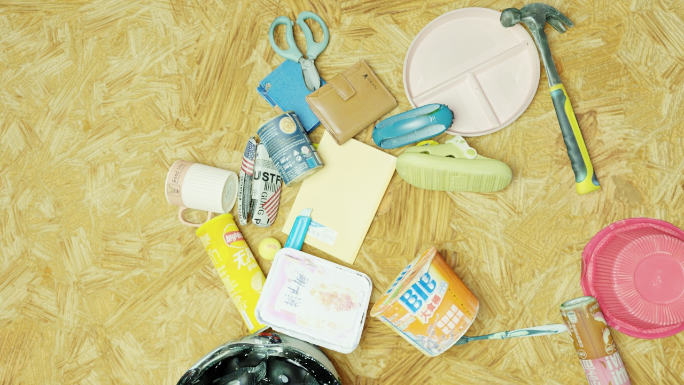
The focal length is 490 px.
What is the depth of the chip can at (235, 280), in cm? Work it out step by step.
Edges: (209, 220), (266, 327)
Real size across the view ≈ 21.6 cm
Size in pixels = √((266 - 209)² + (327 - 220)²) = 121 px
Distance from the camera = focal length · real size / size in pixels = 490 · 21.6 / 121 = 87.5 cm
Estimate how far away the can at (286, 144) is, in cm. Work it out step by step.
Edges: (272, 117), (306, 178)
Real size across the view ≈ 11.9 cm
Size in pixels = √((306 - 272)² + (178 - 117)²) = 70 px
Distance from the camera = focal length · real size / size in pixels = 490 · 11.9 / 70 = 83.3 cm
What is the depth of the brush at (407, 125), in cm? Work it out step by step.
Edges: (372, 139), (453, 113)
Real size across the view ≈ 14.1 cm
Size in pixels = √((453 - 372)² + (139 - 113)²) = 85 px
Distance from the camera = focal length · real size / size in pixels = 490 · 14.1 / 85 = 81.3 cm
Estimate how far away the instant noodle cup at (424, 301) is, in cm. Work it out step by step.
Edges: (371, 315), (436, 249)
Real size across the view ≈ 14.7 cm
Size in pixels = √((436 - 371)² + (315 - 249)²) = 93 px
Distance from the camera = focal length · real size / size in pixels = 490 · 14.7 / 93 = 77.5 cm
